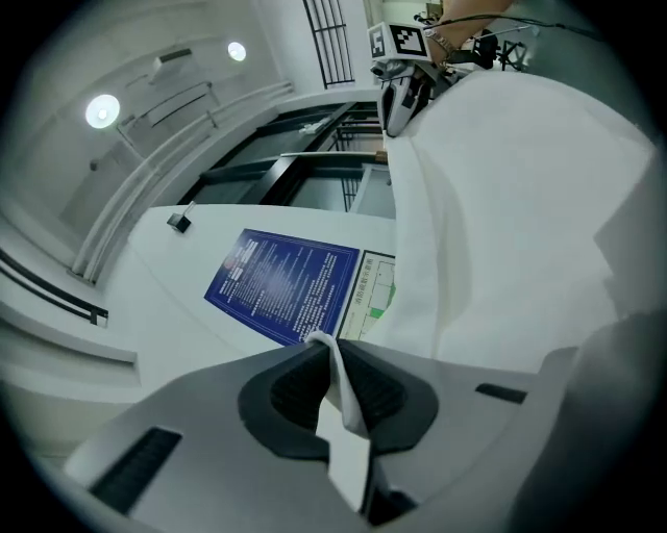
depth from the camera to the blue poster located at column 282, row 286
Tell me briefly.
Roughly 42.2 cm from the viewpoint.
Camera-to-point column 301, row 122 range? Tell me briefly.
Maybe 231.8 cm.
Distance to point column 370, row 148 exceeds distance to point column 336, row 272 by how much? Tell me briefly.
The gap is 99.4 cm.
